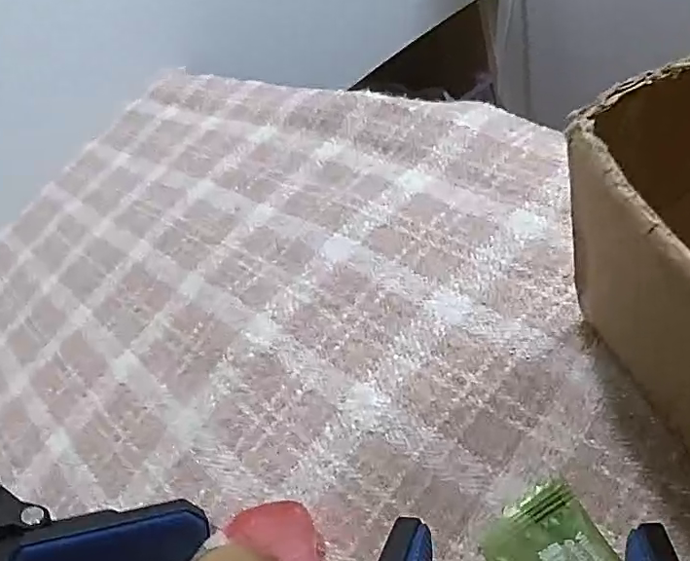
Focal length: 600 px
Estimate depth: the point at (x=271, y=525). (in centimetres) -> 14.1 cm, roughly.
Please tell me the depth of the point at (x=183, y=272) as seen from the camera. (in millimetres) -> Depth: 230 mm.
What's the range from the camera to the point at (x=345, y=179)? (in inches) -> 9.0 in from the camera.
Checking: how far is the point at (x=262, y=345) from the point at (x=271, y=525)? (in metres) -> Around 0.061 m.
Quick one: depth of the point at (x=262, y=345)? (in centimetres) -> I'd say 18.7 cm.
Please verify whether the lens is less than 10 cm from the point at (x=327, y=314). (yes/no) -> no
